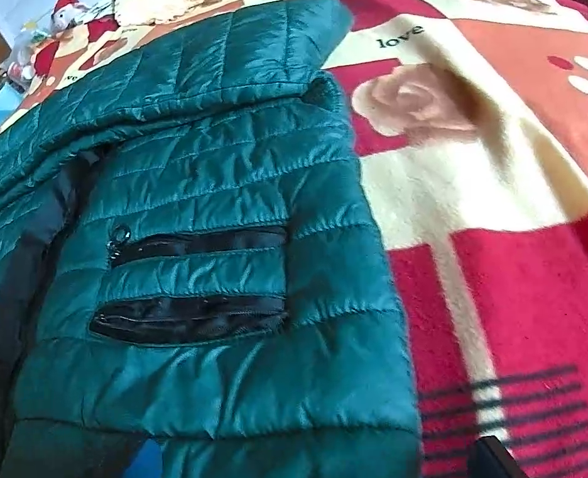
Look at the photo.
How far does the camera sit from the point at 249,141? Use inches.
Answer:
about 9.9 inches
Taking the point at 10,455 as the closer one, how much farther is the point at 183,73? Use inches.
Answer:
about 6.4 inches
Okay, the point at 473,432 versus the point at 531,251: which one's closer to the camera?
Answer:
the point at 473,432
